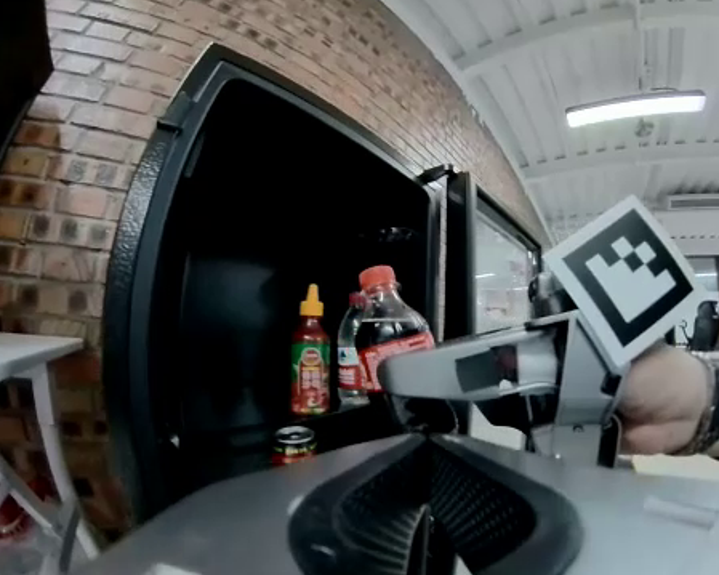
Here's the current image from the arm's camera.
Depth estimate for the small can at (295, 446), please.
About 26.7 cm
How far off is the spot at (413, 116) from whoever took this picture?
About 101.3 cm
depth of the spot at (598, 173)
About 200.1 cm
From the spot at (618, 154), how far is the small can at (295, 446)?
About 366.7 cm
